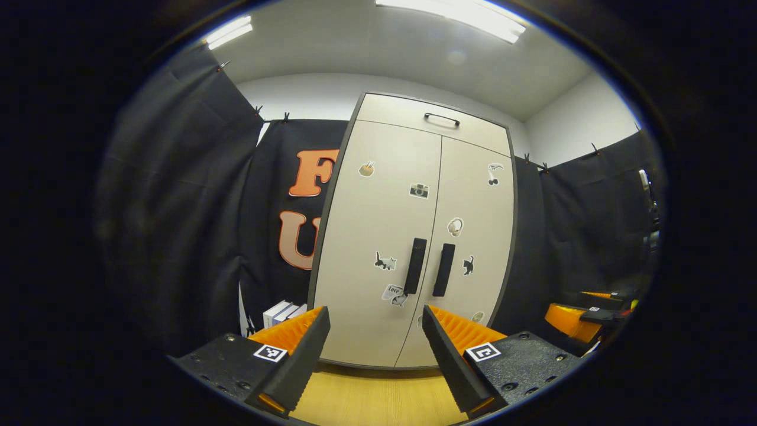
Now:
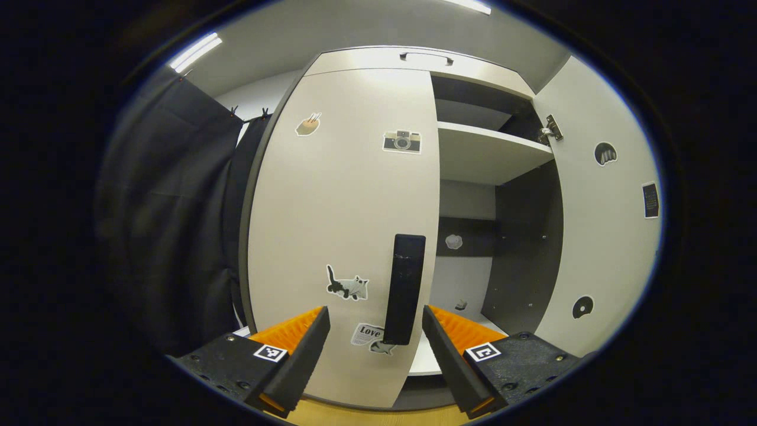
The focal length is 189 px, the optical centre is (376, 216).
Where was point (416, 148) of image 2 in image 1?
[425, 195]
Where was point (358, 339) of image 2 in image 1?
[384, 294]
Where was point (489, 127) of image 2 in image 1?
hidden
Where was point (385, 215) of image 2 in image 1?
[407, 228]
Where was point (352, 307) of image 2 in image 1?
[385, 274]
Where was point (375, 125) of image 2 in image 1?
[405, 176]
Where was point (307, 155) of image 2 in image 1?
[366, 190]
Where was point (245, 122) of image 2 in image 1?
[265, 121]
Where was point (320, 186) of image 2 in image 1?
[375, 209]
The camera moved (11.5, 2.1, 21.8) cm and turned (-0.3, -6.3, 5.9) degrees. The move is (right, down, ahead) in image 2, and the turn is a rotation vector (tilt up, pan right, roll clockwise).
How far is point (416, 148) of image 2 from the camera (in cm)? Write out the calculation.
Match in image 1: (425, 195)
Lens distortion: too large to triangulate
Depth by eye ≈ 22.7 cm
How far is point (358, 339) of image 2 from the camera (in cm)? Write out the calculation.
Match in image 1: (384, 294)
Lens distortion: too large to triangulate
Depth by eye ≈ 20.6 cm
